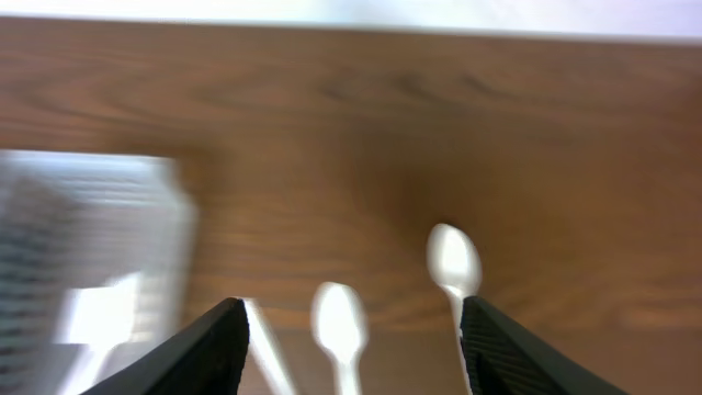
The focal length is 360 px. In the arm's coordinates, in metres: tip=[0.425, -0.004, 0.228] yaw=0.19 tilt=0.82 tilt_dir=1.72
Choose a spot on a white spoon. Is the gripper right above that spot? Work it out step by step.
White spoon: at (340, 330)
Going straight down, the gripper lands at: (335, 337)
Offset right in the image ≈ 0.004 m
Offset up in the image ≈ 0.006 m
Image right, in the arm's axes = (cos(yaw), sin(yaw)) = (cos(0.19), sin(0.19)) = (0.982, 0.189)
Image up, in the arm's axes = (-sin(yaw), cos(yaw)) = (-0.189, 0.982)
Move = offset right × image right + offset up × image up = 0.004 × (0.982, 0.189) + 0.006 × (-0.189, 0.982) = (0.003, 0.007) m
New position = tip + move = (0.425, -0.004) + (0.003, 0.007) = (0.428, 0.003) m
Length of the move = √(0.003² + 0.007²) = 0.008 m
Lined up (within 0.02 m)? 0.008 < 0.02, so yes
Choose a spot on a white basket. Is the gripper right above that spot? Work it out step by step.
White basket: at (99, 207)
Going straight down, the gripper lands at: (335, 337)
Offset right in the image ≈ -0.231 m
Offset up in the image ≈ 0.114 m
Image right, in the arm's axes = (cos(yaw), sin(yaw)) = (cos(0.19), sin(0.19)) = (0.982, 0.189)
Image up, in the arm's axes = (-sin(yaw), cos(yaw)) = (-0.189, 0.982)
Move = offset right × image right + offset up × image up = -0.231 × (0.982, 0.189) + 0.114 × (-0.189, 0.982) = (-0.248, 0.068) m
New position = tip + move = (0.425, -0.004) + (-0.248, 0.068) = (0.177, 0.064) m
Length of the move = √((-0.248)² + 0.068²) = 0.257 m
Lined up (within 0.02 m)? 0.257 ≥ 0.02, so no
